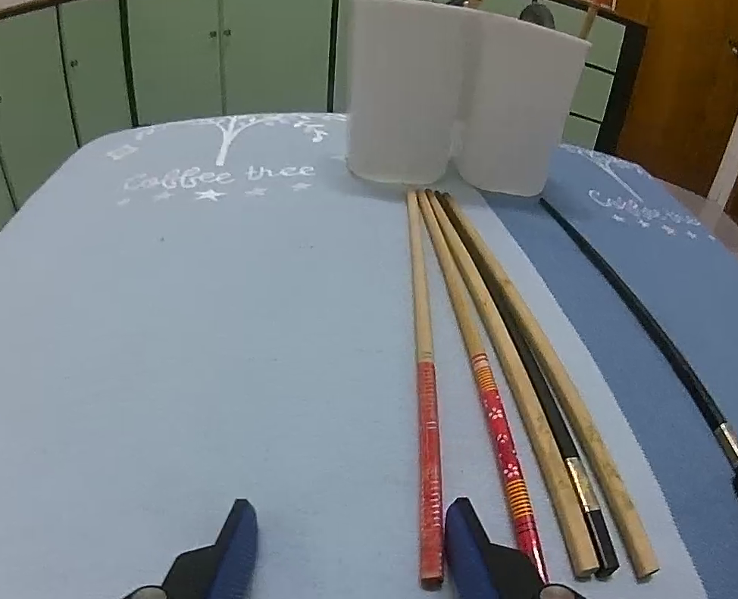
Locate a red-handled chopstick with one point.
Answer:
[426, 450]

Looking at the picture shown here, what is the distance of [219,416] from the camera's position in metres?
0.14

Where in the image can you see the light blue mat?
(122, 366)

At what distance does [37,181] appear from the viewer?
1.31 meters

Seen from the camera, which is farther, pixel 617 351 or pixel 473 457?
pixel 617 351

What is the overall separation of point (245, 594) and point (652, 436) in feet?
0.51

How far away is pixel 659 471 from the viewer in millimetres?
140

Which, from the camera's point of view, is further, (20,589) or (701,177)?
(701,177)

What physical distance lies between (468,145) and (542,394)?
7.80 inches

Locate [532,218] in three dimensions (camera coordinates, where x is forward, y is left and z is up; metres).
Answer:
(0.285, -0.104, 0.055)

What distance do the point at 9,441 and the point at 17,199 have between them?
1568mm

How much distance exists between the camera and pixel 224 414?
0.476 feet

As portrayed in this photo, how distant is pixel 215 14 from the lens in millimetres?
1599

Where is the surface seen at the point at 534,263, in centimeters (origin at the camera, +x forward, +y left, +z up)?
(24.0, -8.8, 2.1)

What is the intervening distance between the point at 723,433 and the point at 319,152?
1.009 feet

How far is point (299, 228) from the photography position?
243 mm

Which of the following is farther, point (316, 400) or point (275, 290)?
point (275, 290)

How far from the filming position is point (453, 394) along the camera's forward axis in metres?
0.16

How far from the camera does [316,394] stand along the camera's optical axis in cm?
15.6
